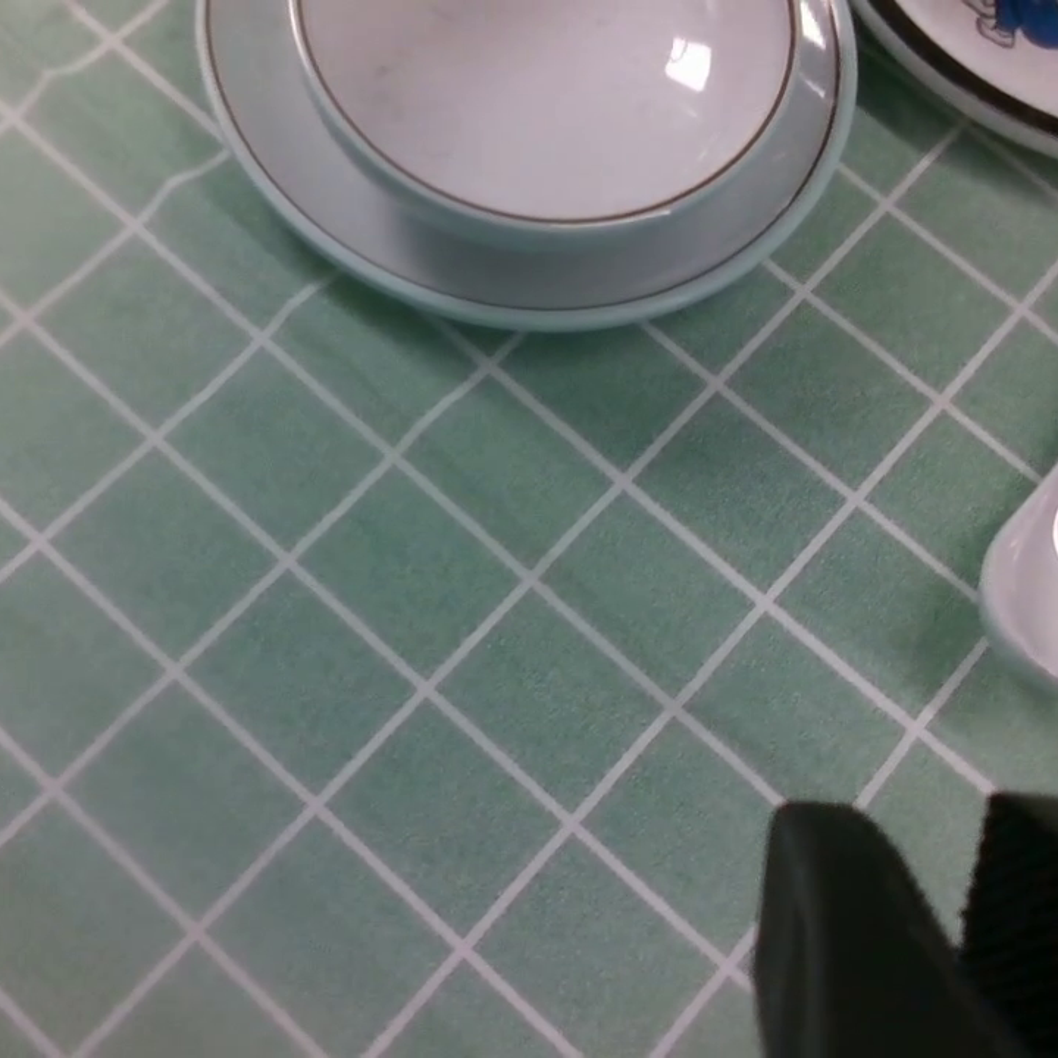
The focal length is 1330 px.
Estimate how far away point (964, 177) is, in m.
0.391
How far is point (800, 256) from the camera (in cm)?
37.8
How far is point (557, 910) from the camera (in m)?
0.316
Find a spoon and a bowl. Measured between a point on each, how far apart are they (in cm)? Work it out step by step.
Spoon: pixel (1051, 582), depth ≈ 34.1 cm
Bowl: pixel (554, 119), depth ≈ 34.1 cm
Difference in the image plane ≈ 17.3 cm
Depth difference = 34.1 - 34.1 = 0.0 cm
Straight-line distance = sqrt(difference in the image plane^2 + depth difference^2) = sqrt(17.3^2 + 0.0^2) = 17.3 cm
